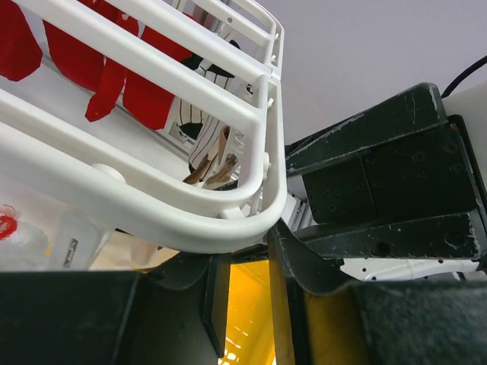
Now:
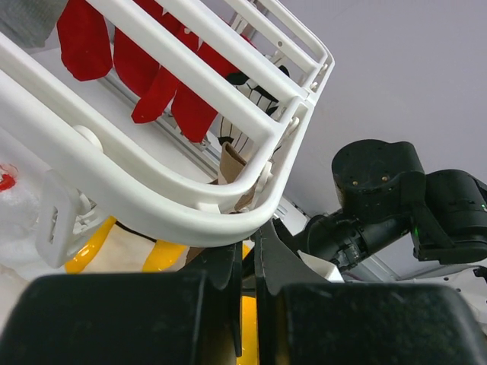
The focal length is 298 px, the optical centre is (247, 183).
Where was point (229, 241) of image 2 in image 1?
moved
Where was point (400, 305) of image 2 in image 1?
on the gripper
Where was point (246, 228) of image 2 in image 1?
moved
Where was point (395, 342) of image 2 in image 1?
on the gripper
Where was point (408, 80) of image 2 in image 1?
[380, 50]
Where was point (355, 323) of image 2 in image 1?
on the gripper
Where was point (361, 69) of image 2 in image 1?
[333, 43]
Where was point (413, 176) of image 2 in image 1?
moved
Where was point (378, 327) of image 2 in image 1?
on the gripper
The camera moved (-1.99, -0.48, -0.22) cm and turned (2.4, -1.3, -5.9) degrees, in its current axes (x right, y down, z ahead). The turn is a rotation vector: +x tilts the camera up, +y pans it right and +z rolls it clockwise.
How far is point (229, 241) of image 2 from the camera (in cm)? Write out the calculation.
In image 1: it moved, so can't triangulate
Depth ≈ 10.0 cm
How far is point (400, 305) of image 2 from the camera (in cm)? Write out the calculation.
In image 1: it moves with the camera, so can't triangulate
Depth ≈ 3.1 cm
